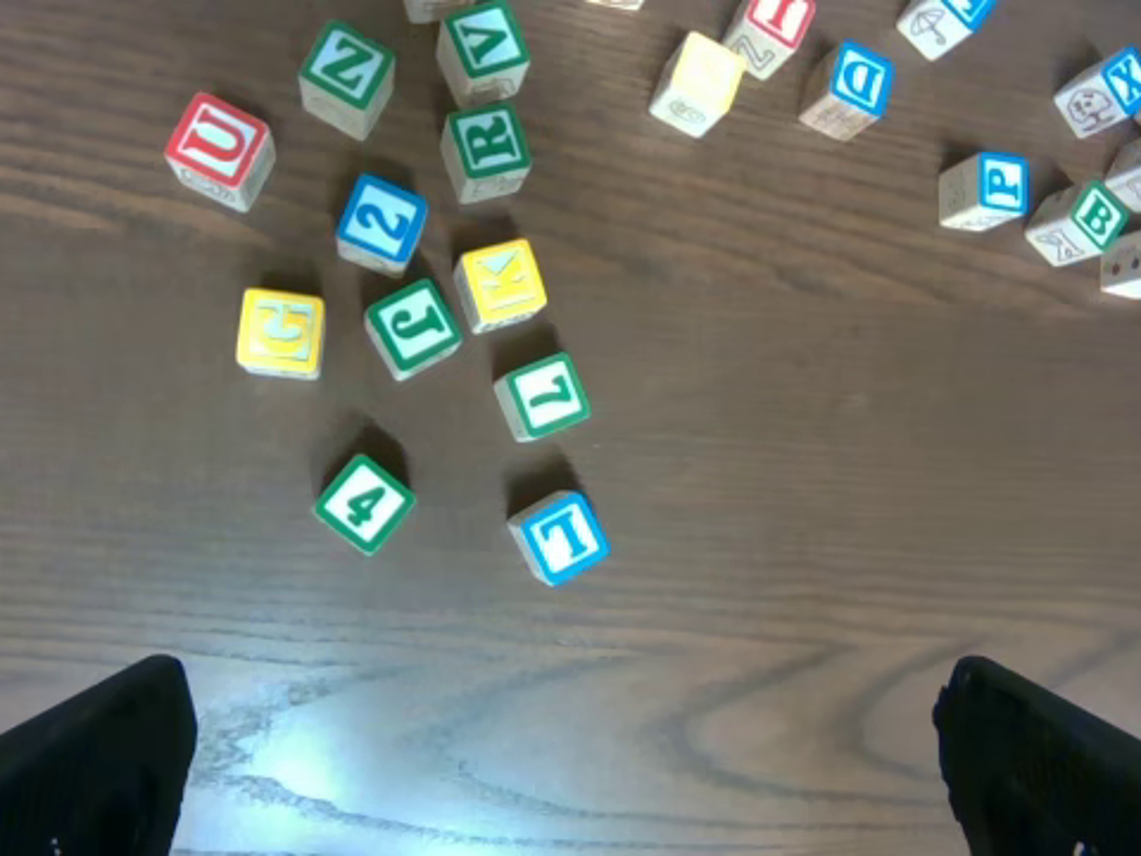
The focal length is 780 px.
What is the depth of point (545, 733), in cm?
35.0
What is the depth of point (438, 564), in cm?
34.2
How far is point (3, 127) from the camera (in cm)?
30.9
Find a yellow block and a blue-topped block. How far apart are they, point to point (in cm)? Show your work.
Yellow block: pixel (281, 329), depth ≈ 30.2 cm
Blue-topped block: pixel (388, 210), depth ≈ 31.5 cm
Offset across the image ≈ 6.4 cm
Depth offset = 31.5 - 30.2 = 1.3 cm
Total distance = √(offset across the image² + depth offset²) = √(6.4² + 1.3²) = 6.5 cm
